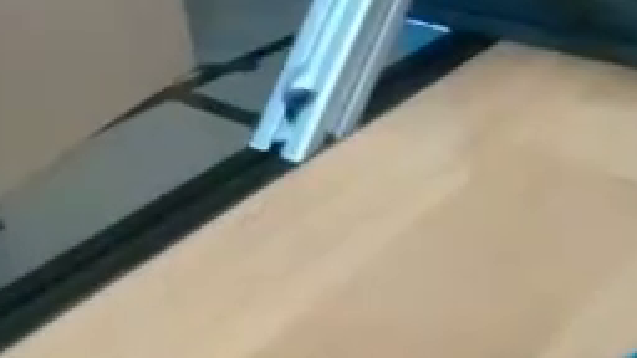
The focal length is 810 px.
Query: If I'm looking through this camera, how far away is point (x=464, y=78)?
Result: It's about 26.5 cm away.
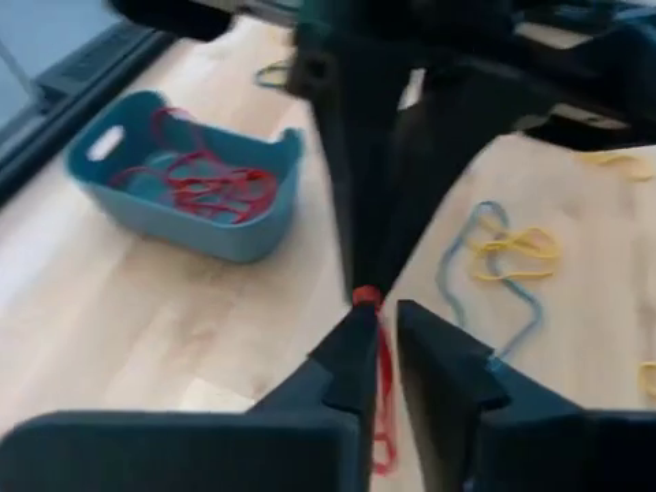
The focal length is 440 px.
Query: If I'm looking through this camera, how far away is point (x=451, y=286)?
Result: It's about 32.5 cm away.
